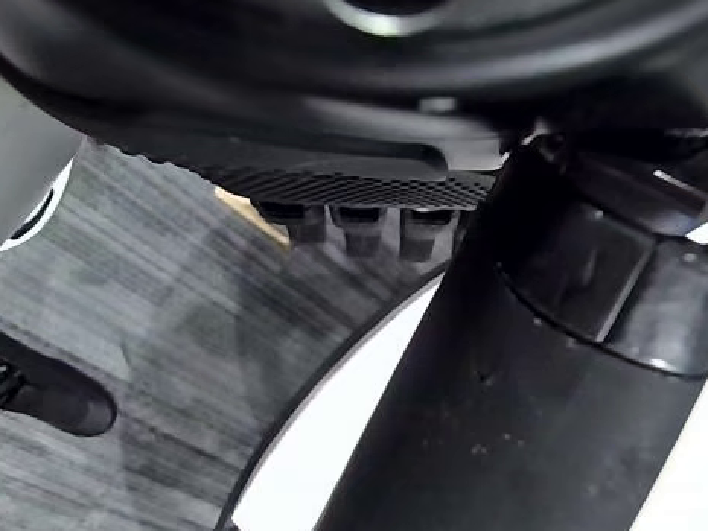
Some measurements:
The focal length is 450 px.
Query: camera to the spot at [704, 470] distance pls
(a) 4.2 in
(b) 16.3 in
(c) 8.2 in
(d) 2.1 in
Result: b
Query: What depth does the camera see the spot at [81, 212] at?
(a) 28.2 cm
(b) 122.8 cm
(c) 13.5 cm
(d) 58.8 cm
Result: d
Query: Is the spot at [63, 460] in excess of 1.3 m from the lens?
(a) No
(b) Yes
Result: a
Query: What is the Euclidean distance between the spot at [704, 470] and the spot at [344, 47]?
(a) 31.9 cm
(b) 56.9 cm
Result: b
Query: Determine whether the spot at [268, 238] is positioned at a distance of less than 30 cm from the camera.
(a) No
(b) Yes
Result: a
